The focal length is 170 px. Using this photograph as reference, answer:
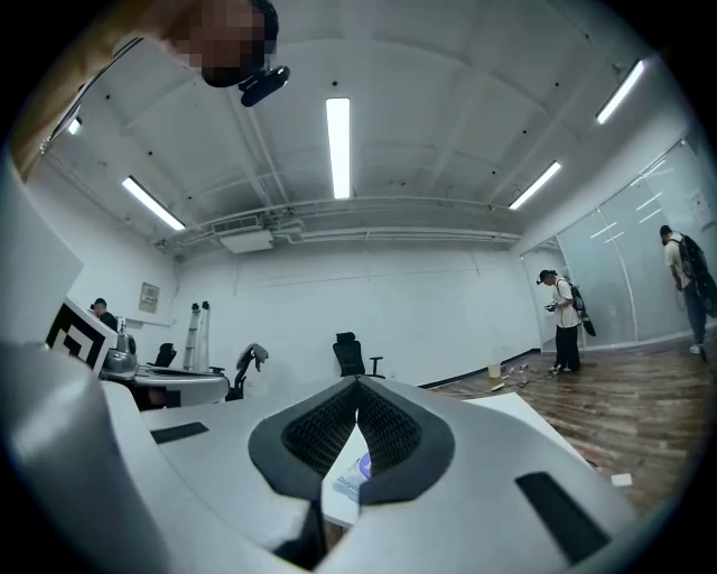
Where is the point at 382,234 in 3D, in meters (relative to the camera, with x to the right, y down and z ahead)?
(0.396, -0.968, 2.764)

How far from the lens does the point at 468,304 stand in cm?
300.1

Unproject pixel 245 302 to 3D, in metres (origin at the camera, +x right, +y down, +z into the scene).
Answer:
(-2.042, 0.182, 2.714)

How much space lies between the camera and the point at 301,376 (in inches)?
97.71

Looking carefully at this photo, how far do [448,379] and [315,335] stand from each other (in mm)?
2466

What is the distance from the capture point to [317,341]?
265.0 cm

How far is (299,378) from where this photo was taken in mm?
2469

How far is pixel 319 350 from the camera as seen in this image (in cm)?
261.7

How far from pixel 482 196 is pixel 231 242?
5128mm

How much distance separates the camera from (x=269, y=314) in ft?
8.84

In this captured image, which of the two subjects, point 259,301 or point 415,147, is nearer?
point 415,147

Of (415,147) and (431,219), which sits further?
(431,219)

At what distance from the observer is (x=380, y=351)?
8.839 feet

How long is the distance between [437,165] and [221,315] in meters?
4.63

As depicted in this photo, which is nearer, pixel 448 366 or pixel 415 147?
pixel 415 147

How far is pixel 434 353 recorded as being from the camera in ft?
8.99

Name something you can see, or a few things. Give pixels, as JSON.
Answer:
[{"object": "pack", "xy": [348, 478]}]

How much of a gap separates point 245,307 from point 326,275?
1579mm
